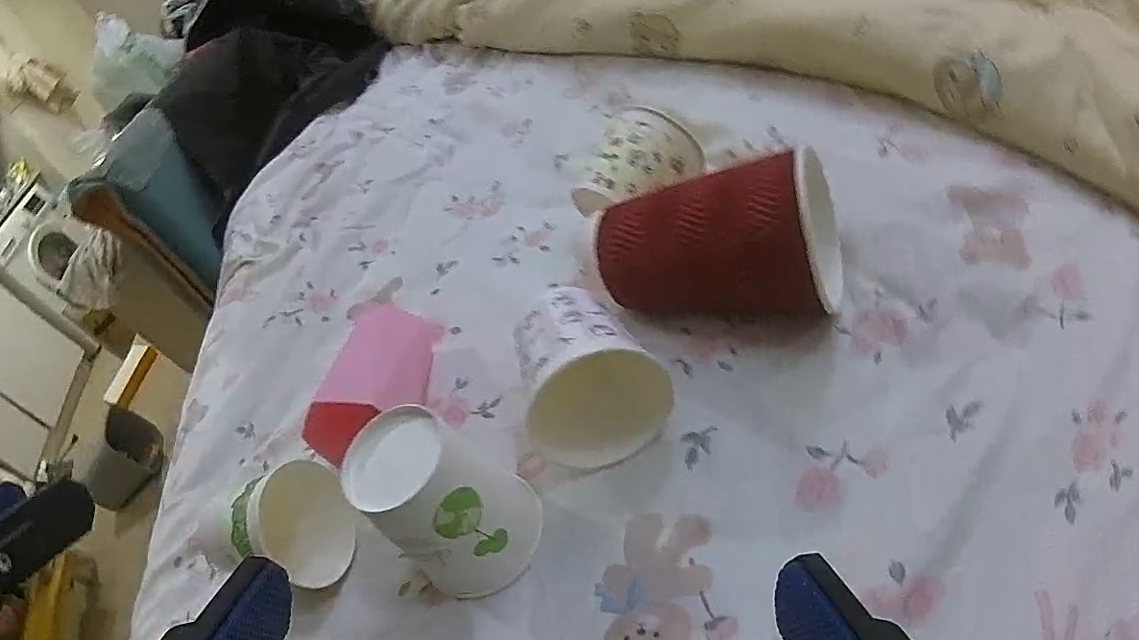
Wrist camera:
Question: Scanning the photo from left to right, which object comes up first: the flower-print cup located at column 468, row 518 or the white cup located at column 649, row 151?
Answer: The flower-print cup.

Question: Suppose a detector swapped the horizontal pixel positions of the white cup located at column 649, row 151 and the flower-print cup located at column 468, row 518, with x growing rightward. Would the x-value it gives the flower-print cup located at column 468, row 518 be too small or too large?
Answer: Too large.

